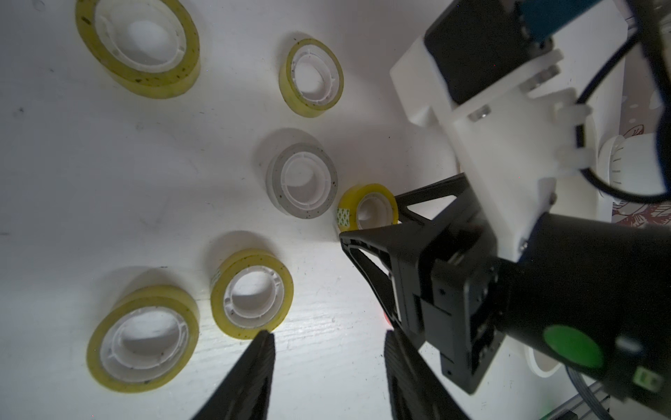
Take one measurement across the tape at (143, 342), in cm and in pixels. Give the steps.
Physical size ≈ 4.4 cm
Opposite edges: (111, 310), (180, 370)
Apparent size = √((180 − 111)² + (370 − 310)²) = 91 px
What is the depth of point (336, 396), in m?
0.19
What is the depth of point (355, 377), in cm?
19.8
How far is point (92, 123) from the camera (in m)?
0.12
